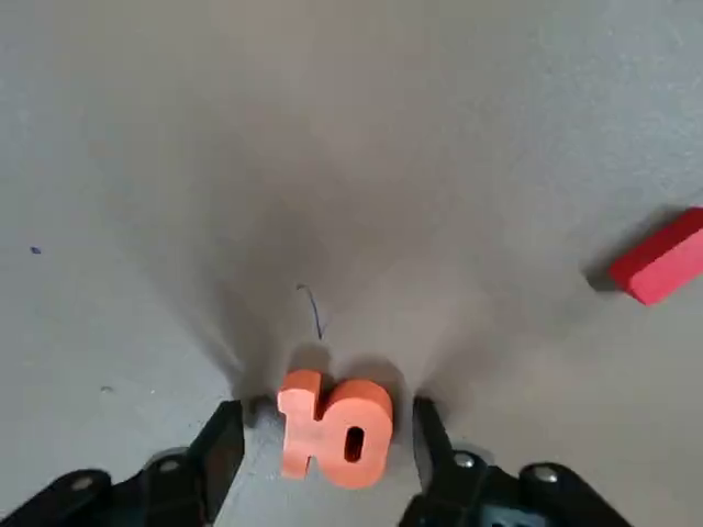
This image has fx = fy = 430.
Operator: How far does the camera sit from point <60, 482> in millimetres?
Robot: 96 millimetres
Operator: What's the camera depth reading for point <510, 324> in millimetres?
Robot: 141 millimetres
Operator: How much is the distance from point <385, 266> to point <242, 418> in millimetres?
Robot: 73 millimetres
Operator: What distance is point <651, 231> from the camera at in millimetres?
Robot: 130 millimetres
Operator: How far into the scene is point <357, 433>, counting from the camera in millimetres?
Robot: 150 millimetres
